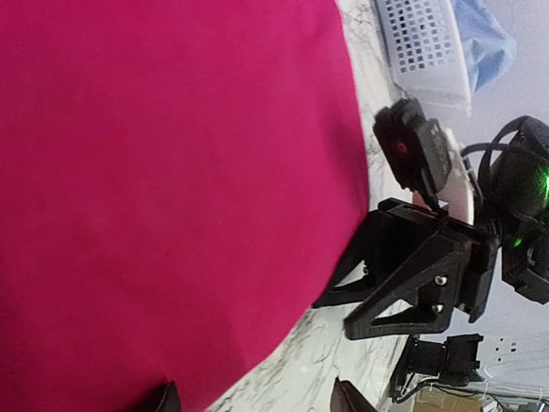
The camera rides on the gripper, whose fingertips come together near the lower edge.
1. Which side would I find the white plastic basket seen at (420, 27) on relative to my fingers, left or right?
right
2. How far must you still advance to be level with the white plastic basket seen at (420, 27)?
around 33.2 centimetres
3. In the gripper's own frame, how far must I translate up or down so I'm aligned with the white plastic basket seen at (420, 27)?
19.7 centimetres up
